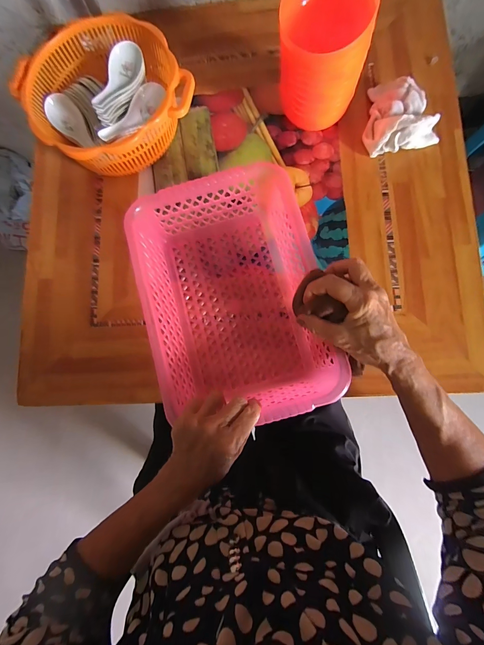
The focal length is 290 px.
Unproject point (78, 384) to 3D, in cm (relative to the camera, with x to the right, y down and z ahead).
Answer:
(-24.2, 9.2, 42.0)

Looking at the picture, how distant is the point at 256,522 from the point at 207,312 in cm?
26.6

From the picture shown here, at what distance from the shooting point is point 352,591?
22.3cm

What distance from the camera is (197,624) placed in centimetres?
20.4

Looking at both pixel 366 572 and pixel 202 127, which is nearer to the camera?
pixel 366 572

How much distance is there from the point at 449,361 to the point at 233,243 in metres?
0.342

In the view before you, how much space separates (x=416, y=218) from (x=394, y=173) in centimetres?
7.7

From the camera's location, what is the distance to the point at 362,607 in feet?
0.691

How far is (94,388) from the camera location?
0.420 m

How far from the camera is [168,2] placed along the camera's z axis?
521mm

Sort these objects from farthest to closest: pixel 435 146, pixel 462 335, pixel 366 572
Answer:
pixel 435 146
pixel 462 335
pixel 366 572

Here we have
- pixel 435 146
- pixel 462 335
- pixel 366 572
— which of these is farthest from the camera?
pixel 435 146

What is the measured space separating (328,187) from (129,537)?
508mm

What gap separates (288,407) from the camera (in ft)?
1.076

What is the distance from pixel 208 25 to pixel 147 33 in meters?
0.160

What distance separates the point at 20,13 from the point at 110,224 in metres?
0.425

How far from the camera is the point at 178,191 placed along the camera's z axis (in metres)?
0.378

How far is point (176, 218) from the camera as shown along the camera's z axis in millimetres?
407

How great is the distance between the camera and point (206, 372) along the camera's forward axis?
1.338 ft

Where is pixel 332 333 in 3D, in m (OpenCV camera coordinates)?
(0.095, 0.013, 0.306)

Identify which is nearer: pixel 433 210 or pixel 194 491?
pixel 194 491

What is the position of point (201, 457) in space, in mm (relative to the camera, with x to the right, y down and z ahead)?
(-42, 139, 292)

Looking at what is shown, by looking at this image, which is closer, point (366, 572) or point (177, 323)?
point (366, 572)
